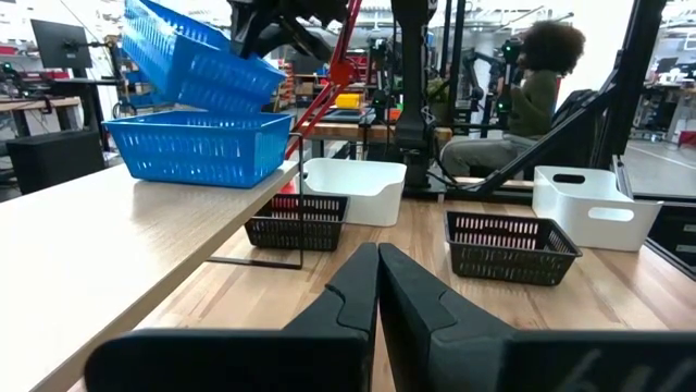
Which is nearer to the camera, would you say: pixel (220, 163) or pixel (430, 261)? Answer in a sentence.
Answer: Pixel (220, 163) sits closer.
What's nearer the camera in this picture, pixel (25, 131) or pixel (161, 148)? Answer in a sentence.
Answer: Pretty sure it's pixel (161, 148).
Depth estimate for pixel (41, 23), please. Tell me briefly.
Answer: Estimated at 3.089 m.
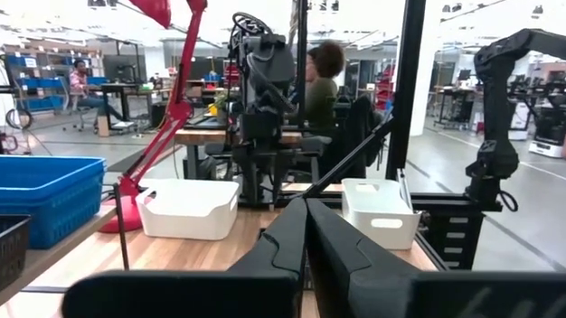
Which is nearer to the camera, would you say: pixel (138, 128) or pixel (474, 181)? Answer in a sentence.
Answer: Pixel (474, 181) sits closer.
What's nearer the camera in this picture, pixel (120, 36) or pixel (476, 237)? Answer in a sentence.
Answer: Pretty sure it's pixel (476, 237).
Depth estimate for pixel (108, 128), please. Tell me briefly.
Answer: Estimated at 4.690 m.
